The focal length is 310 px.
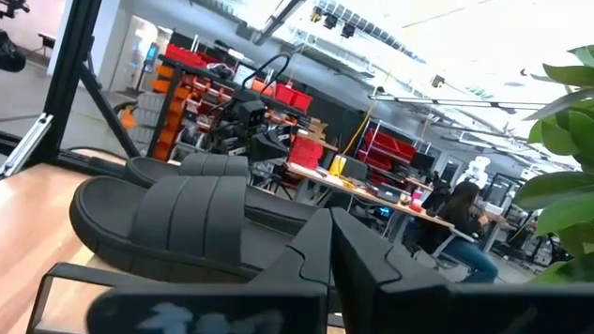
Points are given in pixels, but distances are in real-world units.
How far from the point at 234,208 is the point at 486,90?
17.850 feet

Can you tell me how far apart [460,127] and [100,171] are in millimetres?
5225

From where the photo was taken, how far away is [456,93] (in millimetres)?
4767

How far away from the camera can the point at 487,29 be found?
11.383ft

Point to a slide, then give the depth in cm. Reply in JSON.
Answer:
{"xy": [175, 228], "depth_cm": 21.5}

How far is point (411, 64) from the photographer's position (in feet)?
15.010

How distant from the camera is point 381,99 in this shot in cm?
498.0

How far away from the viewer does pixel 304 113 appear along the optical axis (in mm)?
2360

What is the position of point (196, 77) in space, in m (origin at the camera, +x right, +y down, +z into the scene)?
(-0.760, -0.677, 2.289)

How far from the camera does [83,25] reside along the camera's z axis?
1.945 ft

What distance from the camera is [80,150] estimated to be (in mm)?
746

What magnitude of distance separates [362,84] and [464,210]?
2818 millimetres

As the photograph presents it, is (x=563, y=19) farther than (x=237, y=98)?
Yes

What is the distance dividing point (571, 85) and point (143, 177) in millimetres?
343

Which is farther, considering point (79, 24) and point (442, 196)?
point (442, 196)

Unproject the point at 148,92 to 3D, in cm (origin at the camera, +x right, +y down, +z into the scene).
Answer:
(-120.2, -60.4, 245.0)

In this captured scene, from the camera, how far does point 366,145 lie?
4.764 meters

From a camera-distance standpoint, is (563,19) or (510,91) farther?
(510,91)
